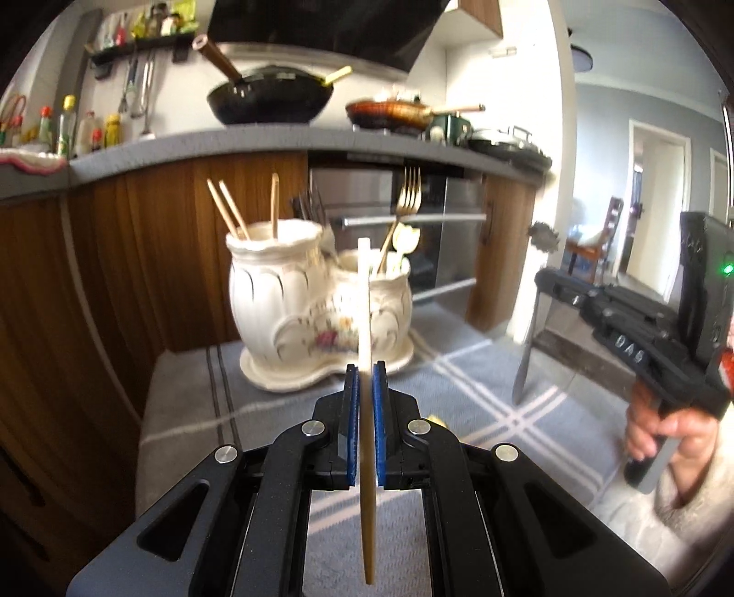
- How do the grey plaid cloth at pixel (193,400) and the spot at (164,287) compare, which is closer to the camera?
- the grey plaid cloth at pixel (193,400)
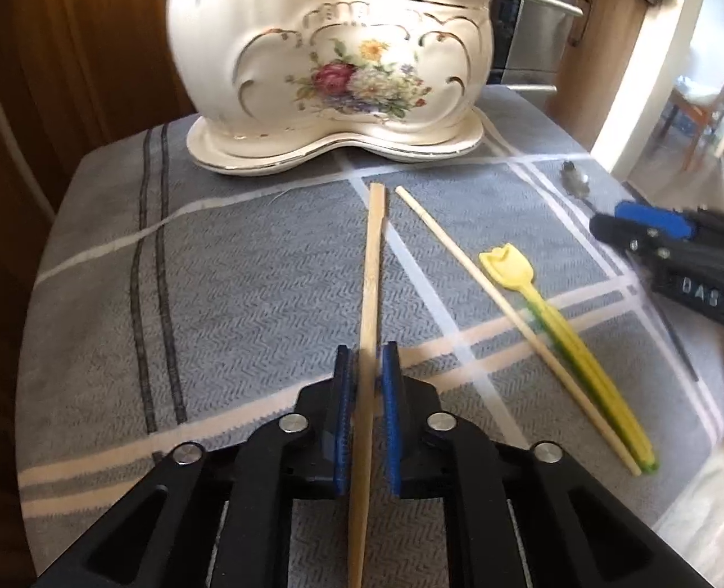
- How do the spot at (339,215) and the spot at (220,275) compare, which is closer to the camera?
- the spot at (220,275)
